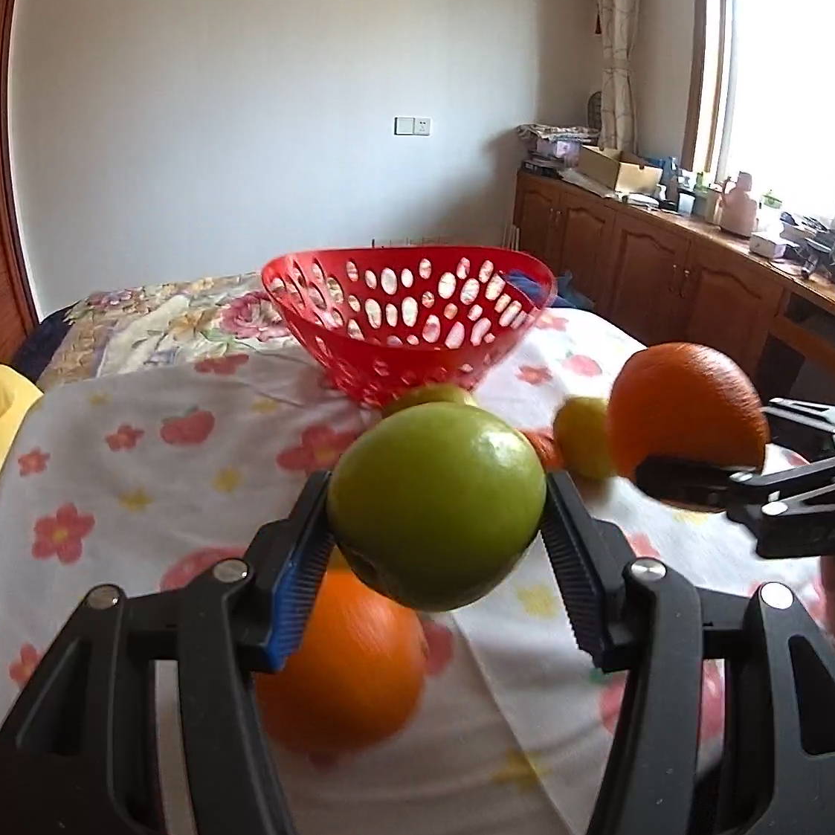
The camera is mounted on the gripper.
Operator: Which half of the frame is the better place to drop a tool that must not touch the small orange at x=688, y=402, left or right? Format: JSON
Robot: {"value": "left"}
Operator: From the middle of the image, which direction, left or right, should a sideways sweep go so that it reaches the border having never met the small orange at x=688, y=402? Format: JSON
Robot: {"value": "left"}
